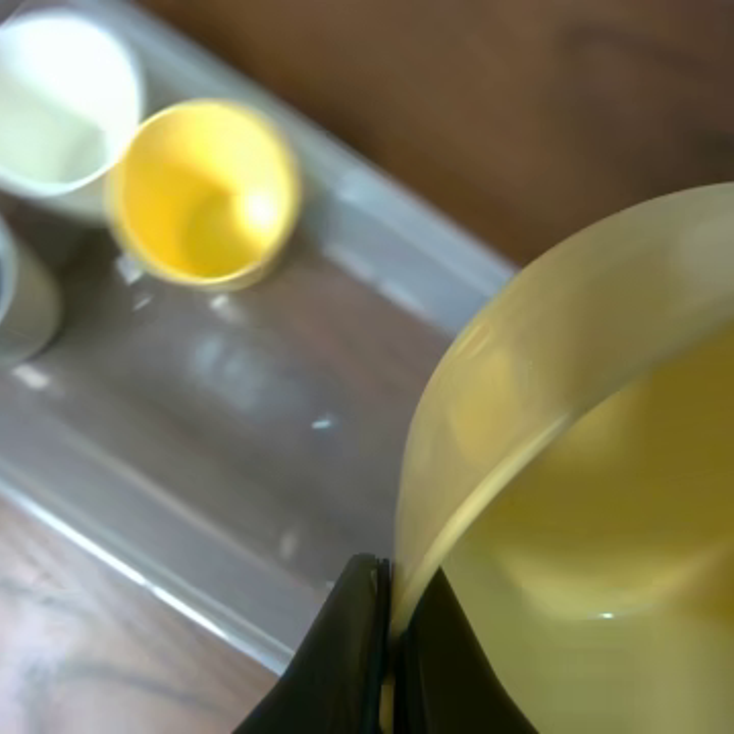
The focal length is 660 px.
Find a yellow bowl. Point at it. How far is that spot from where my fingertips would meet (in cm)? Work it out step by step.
Where the fingertips would meet: pixel (384, 607), depth ~ 9.5 cm
Yellow bowl: pixel (202, 196), depth ~ 32.8 cm
Ahead = object depth - fingertip depth = 32.8 - 9.5 = 23.3 cm
Right of the fingertips ~ -9.0 cm
Down from the fingertips ~ -11.8 cm
Total distance = sqrt(ahead**2 + right**2 + down**2) = sqrt(23.3**2 + (-9.0)**2 + (-11.8)**2) = 27.6 cm
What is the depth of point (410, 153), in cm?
37.9
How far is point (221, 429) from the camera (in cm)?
35.4
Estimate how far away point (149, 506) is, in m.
0.348
